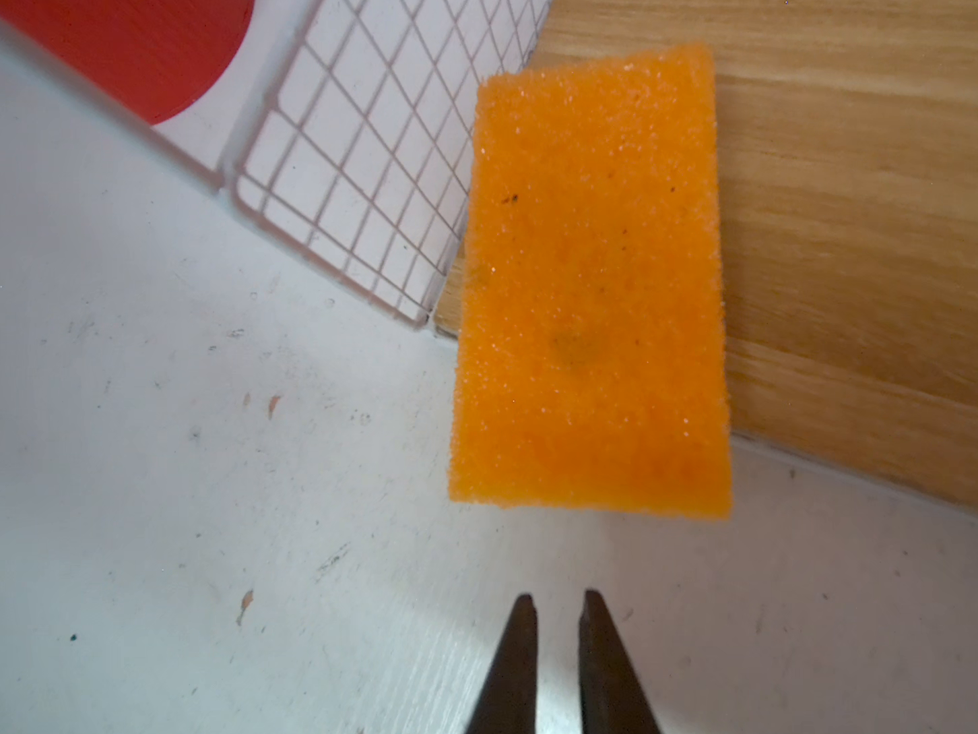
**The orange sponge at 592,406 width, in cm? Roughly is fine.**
7 centimeters

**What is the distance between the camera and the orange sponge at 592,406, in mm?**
109 millimeters

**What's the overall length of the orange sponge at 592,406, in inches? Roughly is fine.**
4 inches

